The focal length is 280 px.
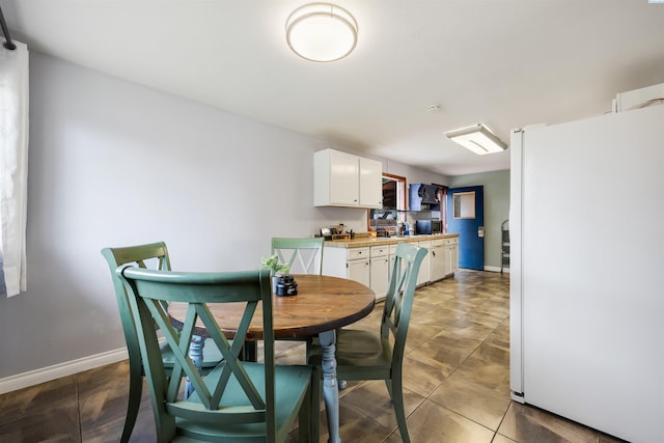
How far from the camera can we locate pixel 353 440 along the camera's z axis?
1460mm

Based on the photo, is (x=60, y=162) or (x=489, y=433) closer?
(x=489, y=433)

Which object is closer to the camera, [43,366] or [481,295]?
[43,366]

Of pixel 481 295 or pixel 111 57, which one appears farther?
pixel 481 295

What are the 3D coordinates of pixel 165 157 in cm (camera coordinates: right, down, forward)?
(-153, -59, 255)

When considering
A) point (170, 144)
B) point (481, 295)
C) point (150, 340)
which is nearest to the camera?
point (150, 340)

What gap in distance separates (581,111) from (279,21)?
314 centimetres

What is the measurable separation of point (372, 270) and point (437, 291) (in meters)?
1.45

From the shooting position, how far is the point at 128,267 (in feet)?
2.69

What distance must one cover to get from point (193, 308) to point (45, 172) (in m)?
2.15

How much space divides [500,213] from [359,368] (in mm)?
6378

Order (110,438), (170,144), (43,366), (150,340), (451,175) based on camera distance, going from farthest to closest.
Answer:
(451,175), (170,144), (43,366), (110,438), (150,340)

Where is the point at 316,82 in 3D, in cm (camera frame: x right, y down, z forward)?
(-13, -118, 235)

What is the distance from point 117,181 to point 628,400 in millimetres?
3625

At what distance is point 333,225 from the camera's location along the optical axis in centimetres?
419

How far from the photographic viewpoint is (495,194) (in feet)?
21.2

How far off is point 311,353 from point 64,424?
1.52m

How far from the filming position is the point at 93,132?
219 centimetres

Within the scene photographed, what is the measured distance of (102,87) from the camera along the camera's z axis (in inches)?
88.1

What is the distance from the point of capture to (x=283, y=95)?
2.61 meters

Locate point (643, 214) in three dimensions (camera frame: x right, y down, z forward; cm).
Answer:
(156, -4, 139)

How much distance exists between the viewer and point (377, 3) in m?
1.51

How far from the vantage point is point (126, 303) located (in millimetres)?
1227
